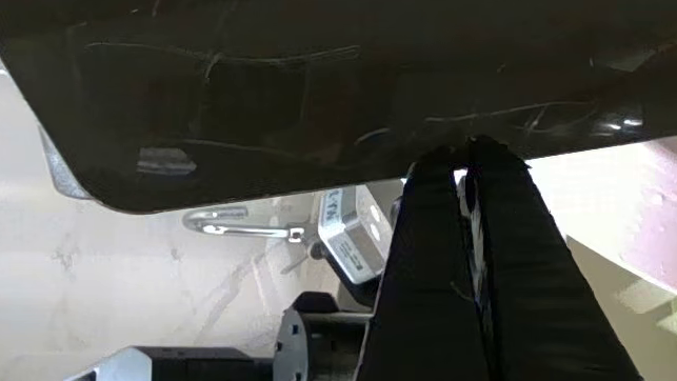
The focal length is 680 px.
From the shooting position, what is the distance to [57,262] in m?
1.49

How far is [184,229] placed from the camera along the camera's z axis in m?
1.49

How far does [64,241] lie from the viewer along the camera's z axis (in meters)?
1.47

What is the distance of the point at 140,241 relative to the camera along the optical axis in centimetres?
149.9

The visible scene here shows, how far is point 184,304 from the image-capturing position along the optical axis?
1595mm

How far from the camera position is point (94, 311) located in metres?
1.56

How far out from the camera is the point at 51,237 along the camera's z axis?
4.790ft

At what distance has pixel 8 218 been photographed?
1.42 meters

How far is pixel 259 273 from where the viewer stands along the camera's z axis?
158.7 cm
